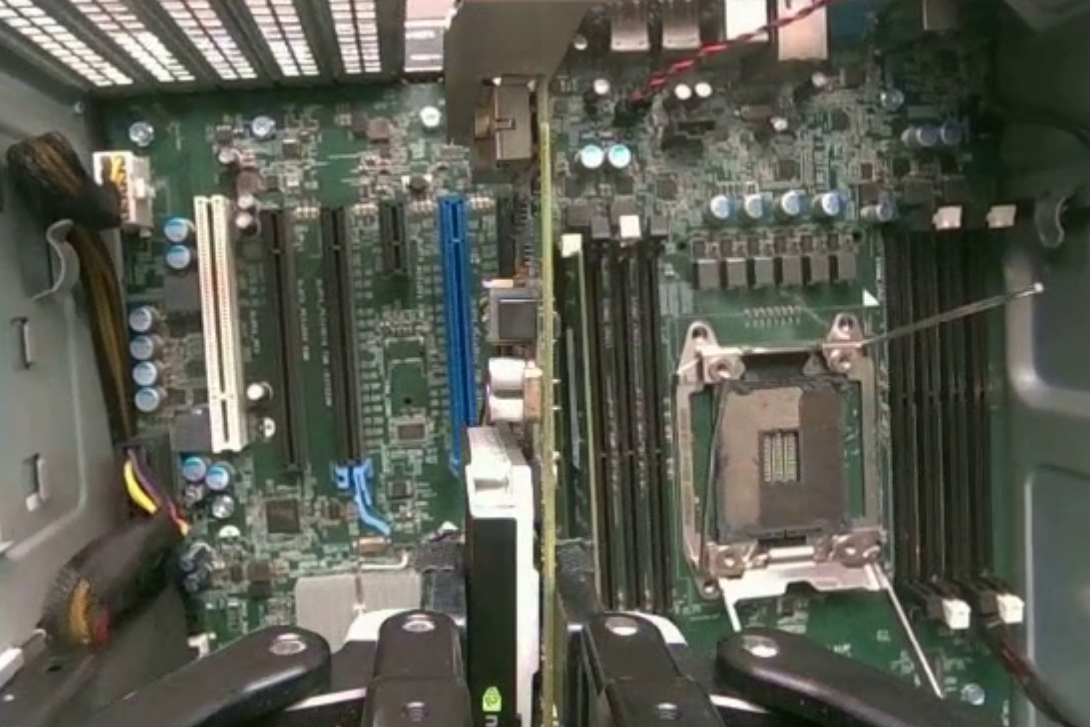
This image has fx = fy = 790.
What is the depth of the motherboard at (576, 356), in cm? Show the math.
True size ~ 31.0 cm
Endpoints: (132, 351), (992, 361)
Size in the image = sqrt((992 - 132)**2 + (361 - 351)**2) = 860 px
Depth = focal length * true size / size in the image = 790 * 31.0 / 860 = 28.5 cm
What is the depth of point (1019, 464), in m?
0.29
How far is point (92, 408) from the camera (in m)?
0.26
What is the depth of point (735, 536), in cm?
28.6
